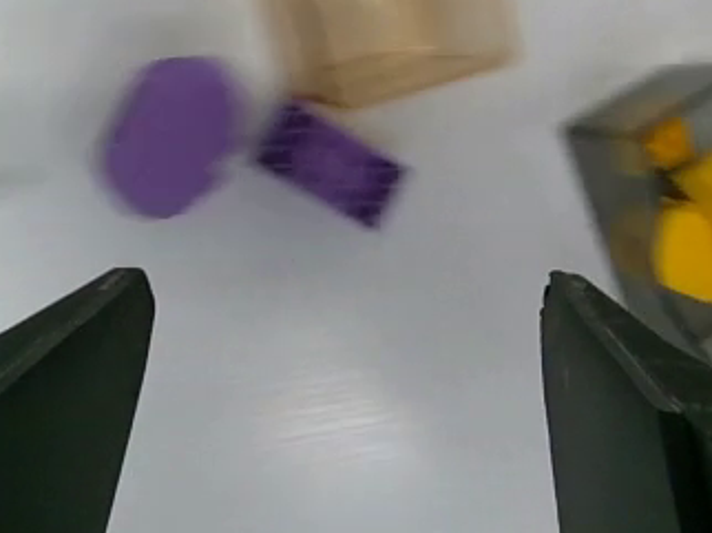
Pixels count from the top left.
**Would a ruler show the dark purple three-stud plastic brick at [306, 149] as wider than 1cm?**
Yes.

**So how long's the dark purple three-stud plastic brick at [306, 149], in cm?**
5.9cm.

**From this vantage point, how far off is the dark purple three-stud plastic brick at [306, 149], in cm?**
35.4cm.

